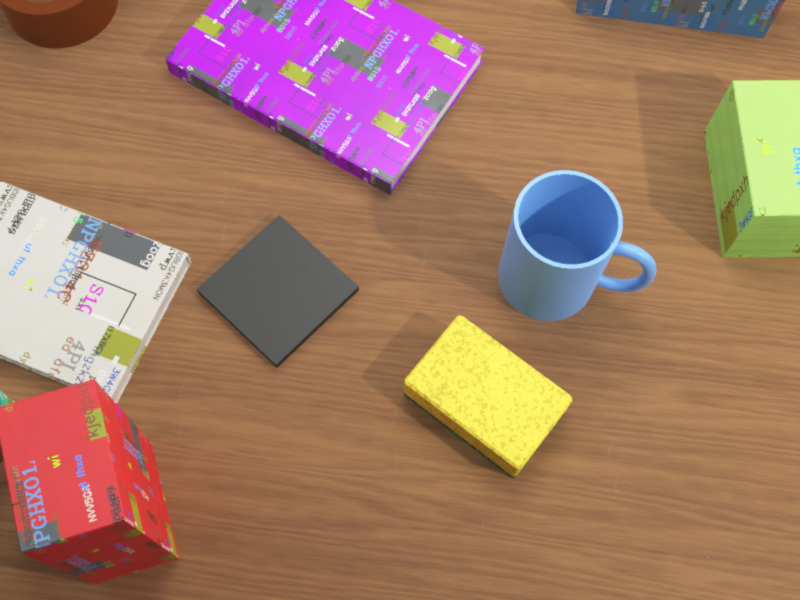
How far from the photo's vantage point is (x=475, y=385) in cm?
75.6

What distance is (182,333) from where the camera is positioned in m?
0.804

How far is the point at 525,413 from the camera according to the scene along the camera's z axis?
748 mm

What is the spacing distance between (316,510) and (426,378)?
0.128m

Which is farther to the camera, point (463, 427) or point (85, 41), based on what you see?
point (85, 41)

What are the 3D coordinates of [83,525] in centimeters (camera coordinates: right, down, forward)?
(-18.2, 13.0, 58.4)

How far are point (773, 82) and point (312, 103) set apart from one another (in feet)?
1.227

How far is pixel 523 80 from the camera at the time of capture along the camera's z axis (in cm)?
89.6

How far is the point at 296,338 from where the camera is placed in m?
0.795

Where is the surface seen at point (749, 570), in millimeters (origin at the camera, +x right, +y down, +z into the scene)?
(256, 198, 744)

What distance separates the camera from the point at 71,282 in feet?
2.625

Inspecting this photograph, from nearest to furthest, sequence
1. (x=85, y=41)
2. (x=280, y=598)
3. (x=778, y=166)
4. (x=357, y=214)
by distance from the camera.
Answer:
1. (x=280, y=598)
2. (x=778, y=166)
3. (x=357, y=214)
4. (x=85, y=41)

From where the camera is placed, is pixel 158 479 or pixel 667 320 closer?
pixel 158 479

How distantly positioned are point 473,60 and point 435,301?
0.719ft

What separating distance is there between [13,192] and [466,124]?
38.1cm

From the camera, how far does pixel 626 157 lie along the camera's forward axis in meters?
0.869

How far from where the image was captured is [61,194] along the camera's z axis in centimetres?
84.8
